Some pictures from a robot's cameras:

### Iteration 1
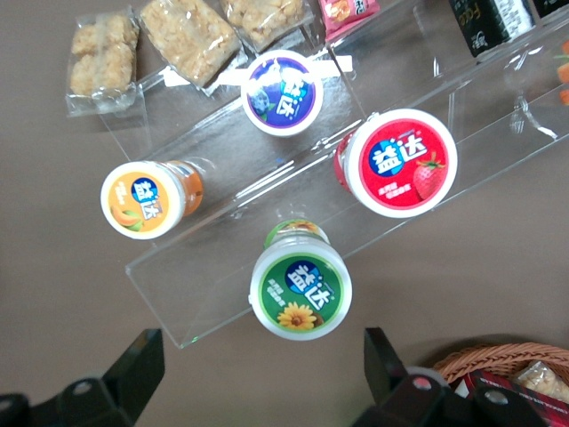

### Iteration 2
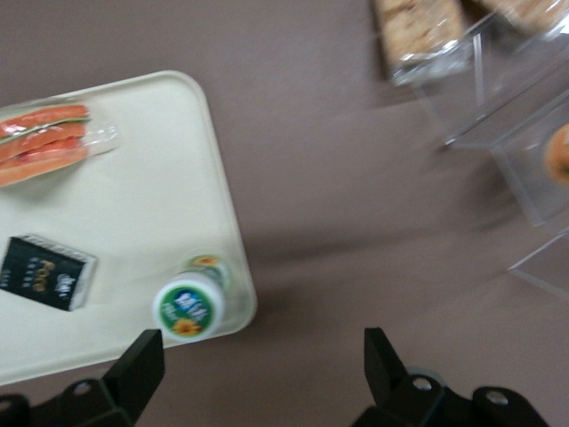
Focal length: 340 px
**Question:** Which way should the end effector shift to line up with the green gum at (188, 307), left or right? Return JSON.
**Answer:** {"estimate": "left"}

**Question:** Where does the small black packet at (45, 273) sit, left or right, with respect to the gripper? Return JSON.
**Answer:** {"estimate": "left"}

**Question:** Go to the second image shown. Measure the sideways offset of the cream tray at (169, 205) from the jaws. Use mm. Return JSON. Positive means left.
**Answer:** {"left_mm": 110}

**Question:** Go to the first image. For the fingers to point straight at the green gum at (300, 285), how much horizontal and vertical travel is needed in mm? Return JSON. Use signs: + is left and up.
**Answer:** {"left_mm": -16, "up_mm": 12}

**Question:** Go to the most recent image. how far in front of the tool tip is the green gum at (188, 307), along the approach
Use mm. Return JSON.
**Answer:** {"estimate_mm": 115}

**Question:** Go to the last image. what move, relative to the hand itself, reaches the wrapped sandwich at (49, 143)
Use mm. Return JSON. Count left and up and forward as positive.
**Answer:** {"left_mm": 199, "up_mm": 96, "forward_mm": 153}

